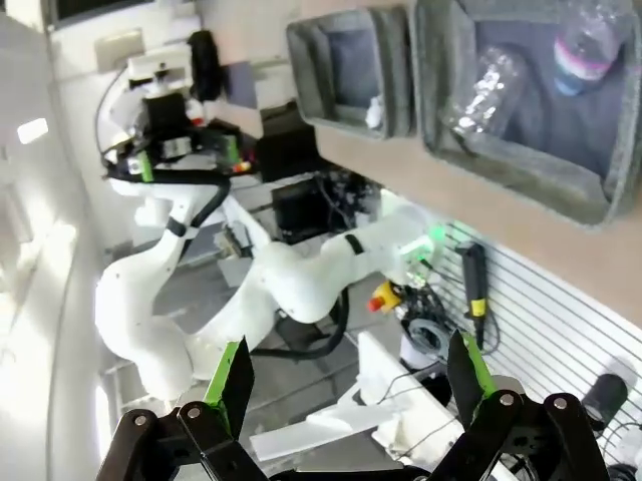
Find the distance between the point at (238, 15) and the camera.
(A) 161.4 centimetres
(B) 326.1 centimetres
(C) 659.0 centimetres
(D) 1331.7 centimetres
A

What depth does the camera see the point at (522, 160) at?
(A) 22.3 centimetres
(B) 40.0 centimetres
B

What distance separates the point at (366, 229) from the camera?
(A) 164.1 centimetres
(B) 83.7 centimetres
B

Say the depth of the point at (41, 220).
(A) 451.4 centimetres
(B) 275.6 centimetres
B

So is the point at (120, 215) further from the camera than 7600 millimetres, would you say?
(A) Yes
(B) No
B

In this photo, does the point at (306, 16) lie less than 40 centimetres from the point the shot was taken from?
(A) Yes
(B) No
B

